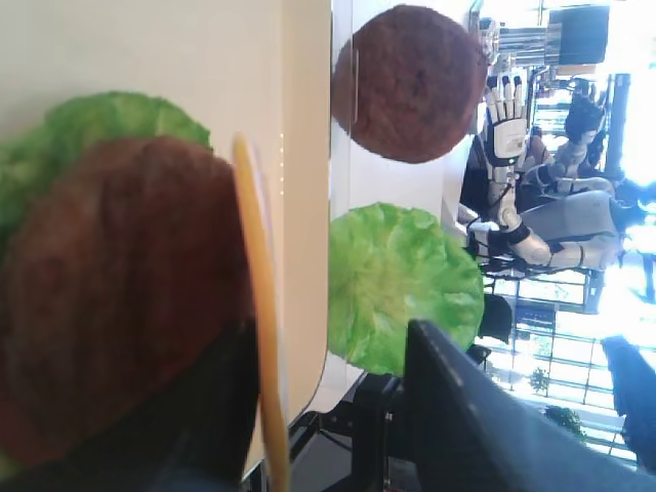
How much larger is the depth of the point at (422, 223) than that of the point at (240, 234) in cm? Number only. 14.8
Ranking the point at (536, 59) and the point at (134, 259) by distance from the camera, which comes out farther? point at (536, 59)
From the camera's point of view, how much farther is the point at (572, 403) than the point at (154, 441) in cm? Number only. 452.7
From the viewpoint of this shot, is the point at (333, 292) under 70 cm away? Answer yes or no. Yes.
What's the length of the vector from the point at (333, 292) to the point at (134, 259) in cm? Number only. 21.3
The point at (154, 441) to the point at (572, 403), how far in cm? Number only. 529.5
